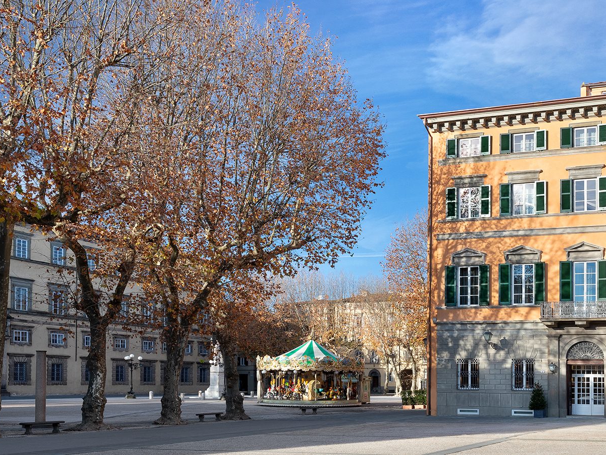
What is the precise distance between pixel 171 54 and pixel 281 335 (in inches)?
1742

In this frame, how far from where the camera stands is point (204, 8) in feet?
97.1

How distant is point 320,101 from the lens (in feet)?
106

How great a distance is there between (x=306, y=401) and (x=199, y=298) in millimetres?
19805

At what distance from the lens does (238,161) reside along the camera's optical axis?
31350 mm

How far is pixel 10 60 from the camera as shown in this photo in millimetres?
22849

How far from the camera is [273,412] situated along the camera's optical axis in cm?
4279

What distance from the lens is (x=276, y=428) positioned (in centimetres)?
2742

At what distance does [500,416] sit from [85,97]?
68.1ft

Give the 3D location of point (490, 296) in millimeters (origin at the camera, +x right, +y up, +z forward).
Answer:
(7894, -2881, 36938)

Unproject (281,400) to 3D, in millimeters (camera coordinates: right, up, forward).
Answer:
(-1217, -9616, 49445)

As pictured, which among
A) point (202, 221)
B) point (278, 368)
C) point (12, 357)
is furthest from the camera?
point (12, 357)

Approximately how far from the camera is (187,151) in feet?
95.7

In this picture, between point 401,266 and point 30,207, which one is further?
point 401,266

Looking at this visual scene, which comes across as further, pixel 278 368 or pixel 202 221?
pixel 278 368

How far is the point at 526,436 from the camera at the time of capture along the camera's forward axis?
905 inches

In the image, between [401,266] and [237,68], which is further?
[401,266]

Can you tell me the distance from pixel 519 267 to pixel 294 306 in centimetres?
4110

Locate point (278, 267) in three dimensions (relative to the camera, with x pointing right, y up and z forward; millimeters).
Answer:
(-871, -1436, 31710)

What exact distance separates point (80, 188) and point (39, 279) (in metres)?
50.7

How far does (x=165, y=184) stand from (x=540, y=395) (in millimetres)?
17577

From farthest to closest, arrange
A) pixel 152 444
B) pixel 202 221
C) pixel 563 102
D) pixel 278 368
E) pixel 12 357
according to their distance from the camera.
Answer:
1. pixel 12 357
2. pixel 278 368
3. pixel 563 102
4. pixel 202 221
5. pixel 152 444

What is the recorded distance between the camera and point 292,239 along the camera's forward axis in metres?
31.8
